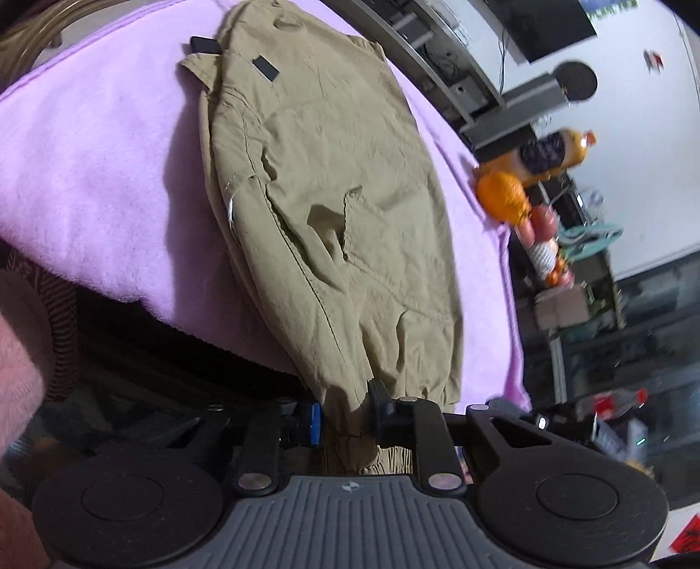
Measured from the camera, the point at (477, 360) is 357 millimeters away.
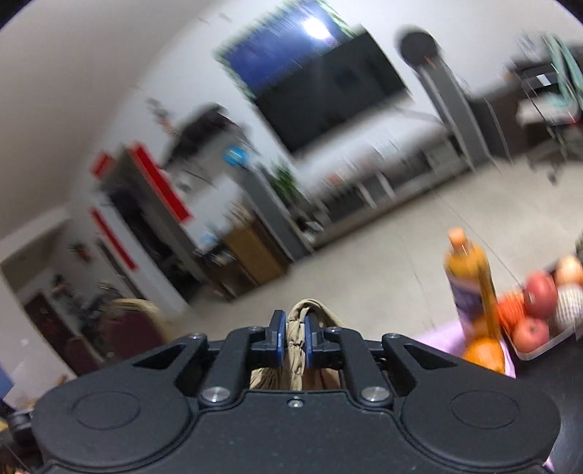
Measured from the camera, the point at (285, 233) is 2438 millimeters away.
